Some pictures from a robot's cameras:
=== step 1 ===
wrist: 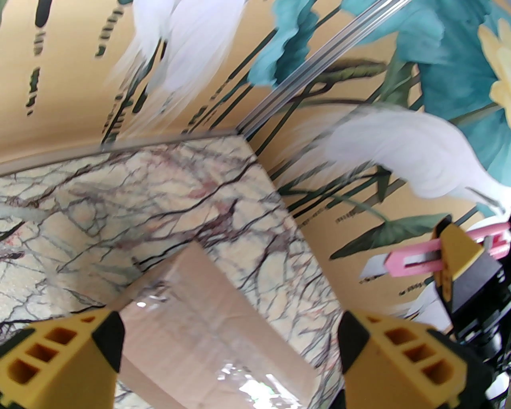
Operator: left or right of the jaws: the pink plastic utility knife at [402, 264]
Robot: Right, judging by the image.
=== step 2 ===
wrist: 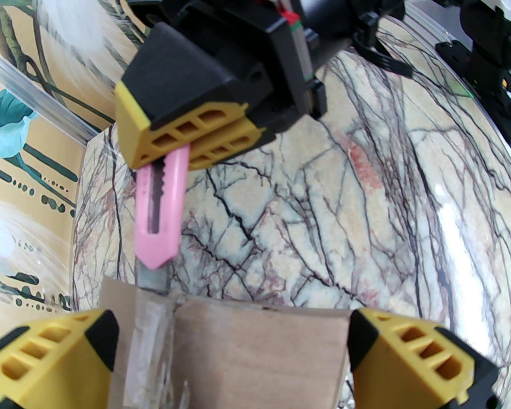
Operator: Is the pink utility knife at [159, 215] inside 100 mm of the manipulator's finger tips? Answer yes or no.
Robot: Yes
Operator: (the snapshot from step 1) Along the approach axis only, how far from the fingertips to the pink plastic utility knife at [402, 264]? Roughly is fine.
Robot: Approximately 58 mm.
